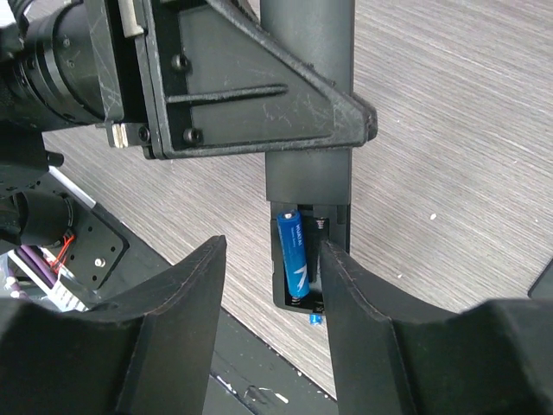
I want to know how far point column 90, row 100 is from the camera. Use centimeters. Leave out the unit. 16
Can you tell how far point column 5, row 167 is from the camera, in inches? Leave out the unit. 8
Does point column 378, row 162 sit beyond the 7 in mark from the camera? yes
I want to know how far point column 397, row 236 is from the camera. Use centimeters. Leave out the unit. 31
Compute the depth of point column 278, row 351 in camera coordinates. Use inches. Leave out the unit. 13
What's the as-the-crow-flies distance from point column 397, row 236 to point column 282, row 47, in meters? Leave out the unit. 0.23
